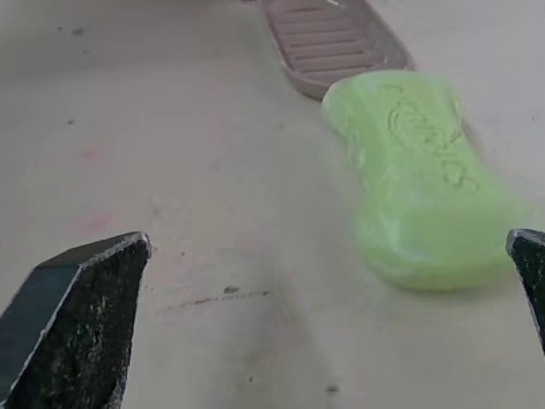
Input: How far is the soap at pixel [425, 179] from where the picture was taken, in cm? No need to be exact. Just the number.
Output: 15
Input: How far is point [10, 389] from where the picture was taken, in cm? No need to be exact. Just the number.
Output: 6
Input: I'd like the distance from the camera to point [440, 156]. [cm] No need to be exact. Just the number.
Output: 16
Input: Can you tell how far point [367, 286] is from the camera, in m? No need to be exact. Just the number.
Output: 0.15
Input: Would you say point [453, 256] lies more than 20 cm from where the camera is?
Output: no
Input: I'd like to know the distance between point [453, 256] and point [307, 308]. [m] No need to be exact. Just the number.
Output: 0.04
